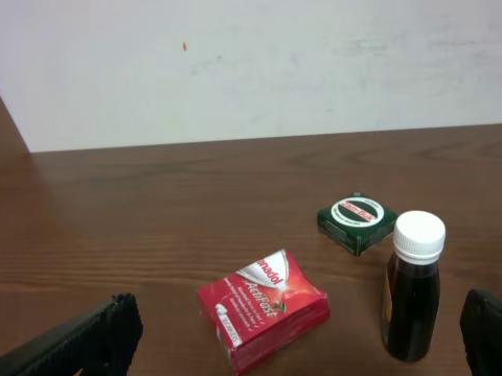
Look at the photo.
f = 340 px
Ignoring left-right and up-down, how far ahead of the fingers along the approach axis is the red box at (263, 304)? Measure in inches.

4.9 in.

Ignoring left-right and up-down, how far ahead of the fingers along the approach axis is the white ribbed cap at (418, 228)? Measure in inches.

4.1 in.

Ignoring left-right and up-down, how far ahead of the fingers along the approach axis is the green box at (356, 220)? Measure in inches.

9.3 in.

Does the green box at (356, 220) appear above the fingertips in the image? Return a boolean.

True.

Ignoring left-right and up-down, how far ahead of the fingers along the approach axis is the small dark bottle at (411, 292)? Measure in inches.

3.7 in.

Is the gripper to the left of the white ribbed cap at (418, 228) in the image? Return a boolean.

True

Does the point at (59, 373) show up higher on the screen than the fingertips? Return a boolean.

False.

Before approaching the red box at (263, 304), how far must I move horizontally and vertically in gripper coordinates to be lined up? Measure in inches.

To center the red box at (263, 304) on the tool axis, the gripper moves 0.9 in left and 4.9 in down.

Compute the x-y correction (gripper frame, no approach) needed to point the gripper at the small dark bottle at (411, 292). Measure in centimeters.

It's 7.7 cm right and 8.3 cm down.

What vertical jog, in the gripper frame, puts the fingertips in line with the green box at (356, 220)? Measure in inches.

The up/down move of the end effector in its own frame that lines it up with the green box at (356, 220) is 4.5 in down.

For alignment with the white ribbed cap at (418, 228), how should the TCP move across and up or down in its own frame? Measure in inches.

It's 3.1 in right and 1.6 in down in the gripper's frame.

